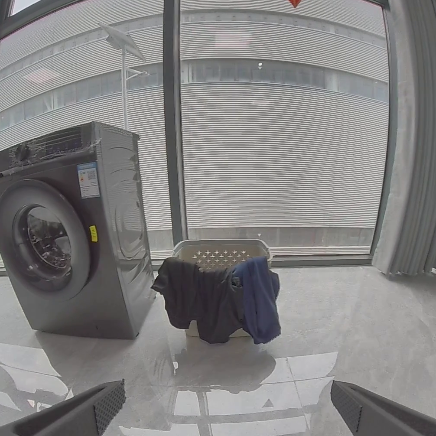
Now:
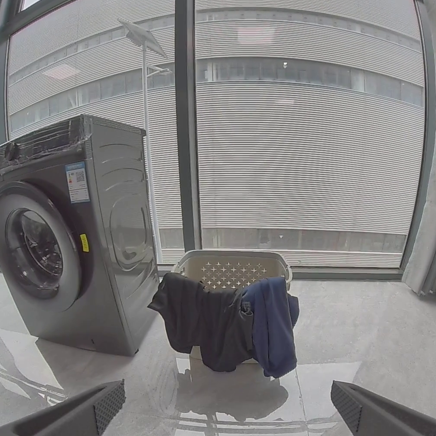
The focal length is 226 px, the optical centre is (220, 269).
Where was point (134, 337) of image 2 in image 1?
[135, 321]
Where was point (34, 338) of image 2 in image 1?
[35, 332]
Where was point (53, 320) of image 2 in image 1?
[58, 311]
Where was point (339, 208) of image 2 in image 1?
[312, 200]
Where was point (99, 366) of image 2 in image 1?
[103, 350]
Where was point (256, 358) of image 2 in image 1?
[246, 327]
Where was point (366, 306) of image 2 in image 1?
[340, 286]
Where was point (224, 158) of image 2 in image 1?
[204, 157]
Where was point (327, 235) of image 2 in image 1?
[302, 226]
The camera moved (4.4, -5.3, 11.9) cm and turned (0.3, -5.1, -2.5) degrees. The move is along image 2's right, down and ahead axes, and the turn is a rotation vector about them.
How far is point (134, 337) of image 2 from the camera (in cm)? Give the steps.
Same point in image 1: (135, 321)
Lens distortion: too large to triangulate
Depth ≈ 81.0 cm
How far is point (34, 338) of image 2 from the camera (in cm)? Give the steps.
Same point in image 1: (35, 332)
Lens distortion: too large to triangulate
Depth ≈ 87.3 cm
